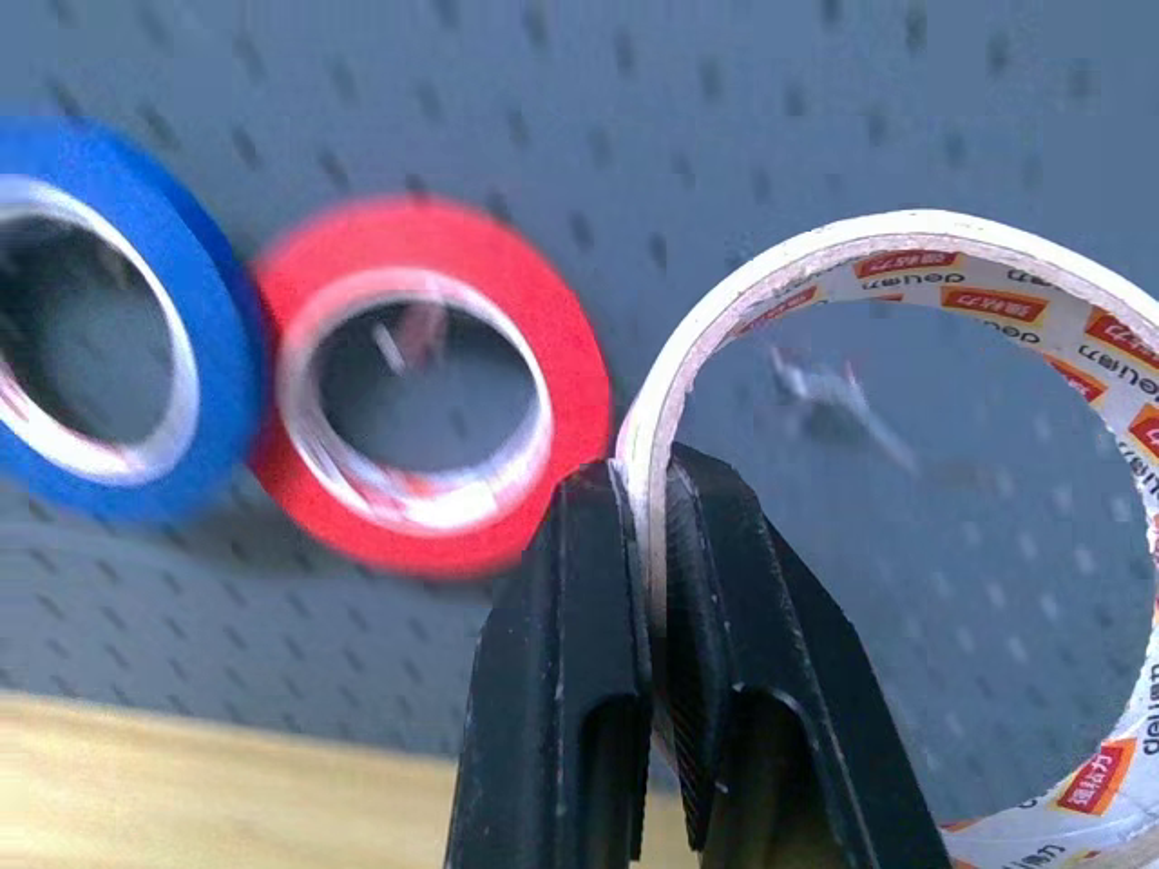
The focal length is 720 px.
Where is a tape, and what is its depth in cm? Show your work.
Location: (308, 279)
Edge pixels: (276, 387), (610, 390)
Apparent size = sqrt((610 - 276)^2 + (390 - 387)^2) = 334 px
Physical size ≈ 9.3 cm
Distance = focal length * physical size / apparent size = 720 * 9.3 / 334 = 20.0 cm
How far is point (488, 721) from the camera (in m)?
0.060
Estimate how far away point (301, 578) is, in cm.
28.0
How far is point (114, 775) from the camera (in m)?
0.295
